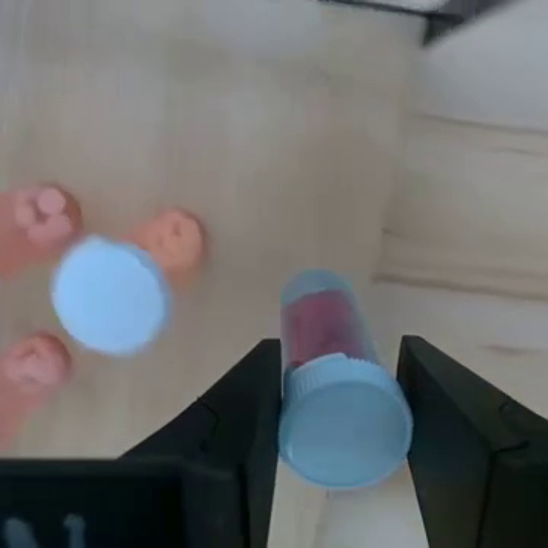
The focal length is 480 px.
object width the white cap seen at (108,291) ... 2.9cm
depth of the pink medicine bottle seen at (346,416) ... 8.8cm
lens-to-white cap seen at (108,291) distance ... 11.3cm
range the pink medicine bottle seen at (346,416) to the white cap seen at (108,291) ... 6.2cm
